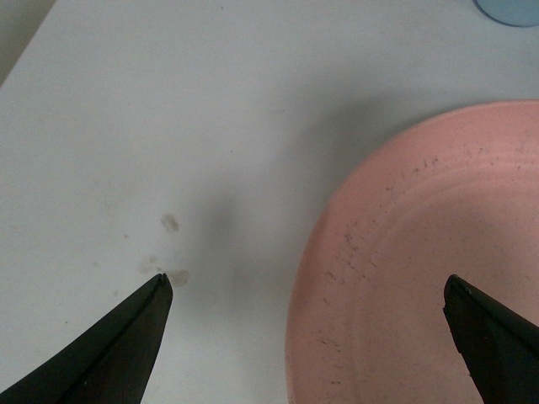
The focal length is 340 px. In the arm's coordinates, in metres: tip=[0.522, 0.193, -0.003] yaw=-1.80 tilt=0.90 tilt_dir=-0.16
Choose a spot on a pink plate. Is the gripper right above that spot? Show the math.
Pink plate: at (442, 204)
Spot straight below the gripper: (296, 292)
Offset right in the image: about 0.073 m
Offset up in the image: about 0.046 m
Image right, in the arm's axes = (cos(yaw), sin(yaw)) = (cos(-1.80), sin(-1.80)) = (-0.227, -0.974)
Image up, in the arm's axes = (-sin(yaw), cos(yaw)) = (0.974, -0.227)
Move = offset right * image right + offset up * image up = 0.073 * (-0.227, -0.974) + 0.046 * (0.974, -0.227) = (0.028, -0.082) m
New position = tip + move = (0.522, 0.193) + (0.028, -0.082) = (0.550, 0.111) m
Length of the move = sqrt(0.028^2 + (-0.082)^2) = 0.087 m
Lined up (within 0.02 m)? 0.087 >= 0.02, so no
